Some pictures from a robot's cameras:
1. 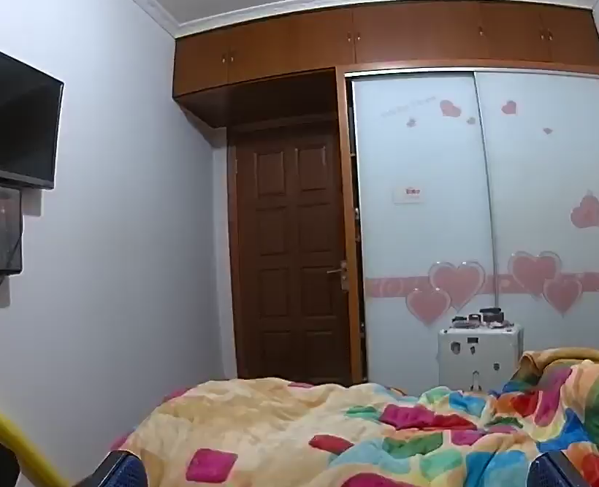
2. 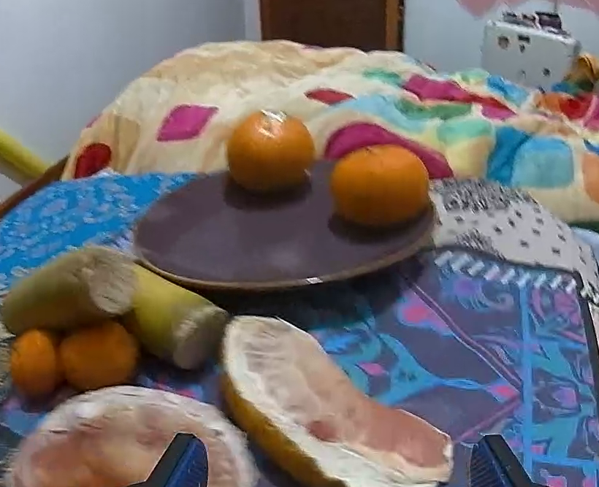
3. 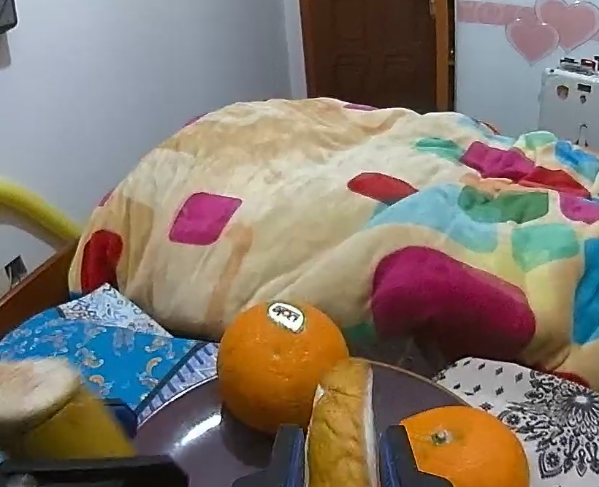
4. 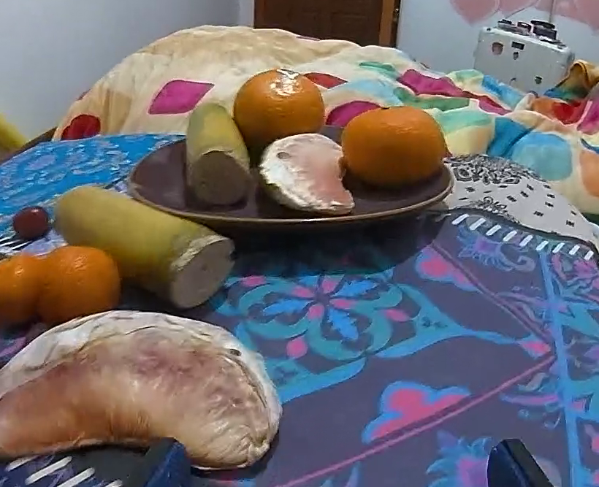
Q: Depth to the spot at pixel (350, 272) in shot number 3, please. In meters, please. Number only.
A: 0.42
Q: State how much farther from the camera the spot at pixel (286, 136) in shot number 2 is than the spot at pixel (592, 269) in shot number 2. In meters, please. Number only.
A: 0.06
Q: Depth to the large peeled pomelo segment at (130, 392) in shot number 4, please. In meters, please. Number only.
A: 0.12
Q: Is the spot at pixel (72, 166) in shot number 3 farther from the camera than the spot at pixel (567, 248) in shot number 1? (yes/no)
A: no
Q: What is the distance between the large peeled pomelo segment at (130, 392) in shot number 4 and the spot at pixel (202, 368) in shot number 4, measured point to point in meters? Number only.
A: 0.02
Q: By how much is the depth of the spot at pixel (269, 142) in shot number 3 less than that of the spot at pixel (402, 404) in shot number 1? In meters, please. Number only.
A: 0.42
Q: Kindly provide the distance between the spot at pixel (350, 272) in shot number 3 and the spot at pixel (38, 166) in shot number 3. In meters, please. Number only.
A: 1.24
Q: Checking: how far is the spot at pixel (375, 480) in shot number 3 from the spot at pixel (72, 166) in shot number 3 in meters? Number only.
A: 1.55
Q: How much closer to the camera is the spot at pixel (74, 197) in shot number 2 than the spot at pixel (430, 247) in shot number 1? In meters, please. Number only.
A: 1.81
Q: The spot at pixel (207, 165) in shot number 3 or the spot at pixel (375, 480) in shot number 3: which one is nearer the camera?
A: spot at pixel (375, 480) in shot number 3
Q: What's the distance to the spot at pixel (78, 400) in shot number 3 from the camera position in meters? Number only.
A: 0.11
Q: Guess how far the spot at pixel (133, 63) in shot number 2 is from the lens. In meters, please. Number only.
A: 1.80
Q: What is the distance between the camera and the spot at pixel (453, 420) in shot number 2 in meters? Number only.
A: 0.17
